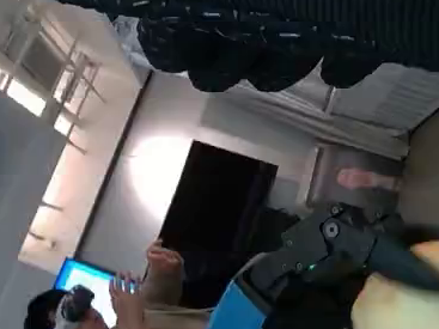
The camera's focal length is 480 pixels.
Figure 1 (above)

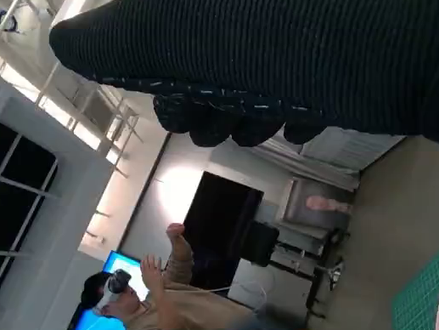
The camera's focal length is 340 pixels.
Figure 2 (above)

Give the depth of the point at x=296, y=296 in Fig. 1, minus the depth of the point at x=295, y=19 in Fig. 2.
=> 12.9 centimetres
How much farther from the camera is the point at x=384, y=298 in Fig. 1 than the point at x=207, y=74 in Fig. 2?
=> 10.1 centimetres
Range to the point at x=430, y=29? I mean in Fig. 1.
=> 7.7 centimetres
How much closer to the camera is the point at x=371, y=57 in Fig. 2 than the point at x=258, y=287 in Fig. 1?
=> 13.3 centimetres
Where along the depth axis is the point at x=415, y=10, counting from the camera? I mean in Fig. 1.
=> 7.7 centimetres
